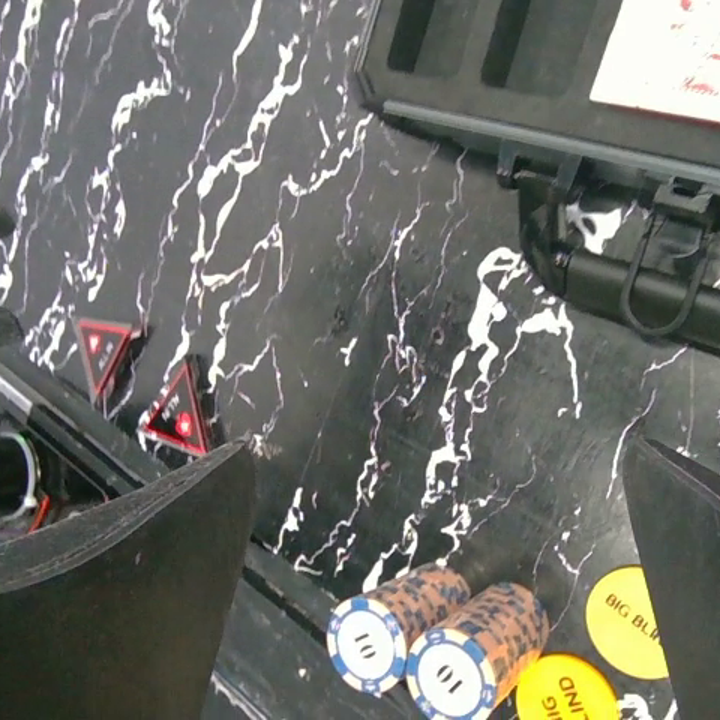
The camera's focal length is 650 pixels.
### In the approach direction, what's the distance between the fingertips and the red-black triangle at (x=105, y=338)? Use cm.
I'd say 22.9 centimetres.

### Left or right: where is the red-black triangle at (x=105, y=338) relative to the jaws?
Left, that's it.

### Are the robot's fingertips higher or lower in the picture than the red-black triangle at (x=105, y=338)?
The robot's fingertips are lower in the picture.

